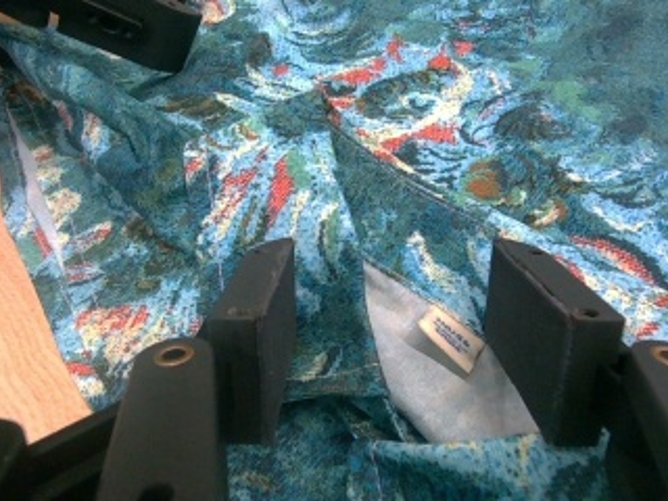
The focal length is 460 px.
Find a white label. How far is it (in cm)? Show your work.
Pixel: (451, 337)
Endpoints: (427, 314), (475, 357)
Size in the image = sqrt((475 - 427)^2 + (357 - 314)^2) = 64 px
Physical size ≈ 1.3 cm
Distance from the camera = focal length * physical size / size in the image = 460 * 1.3 / 64 = 9.3 cm
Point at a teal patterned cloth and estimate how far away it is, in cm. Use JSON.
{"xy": [393, 130], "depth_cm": 14.9}
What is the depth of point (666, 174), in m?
0.129
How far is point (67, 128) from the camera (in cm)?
15.2
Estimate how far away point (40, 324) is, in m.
0.121
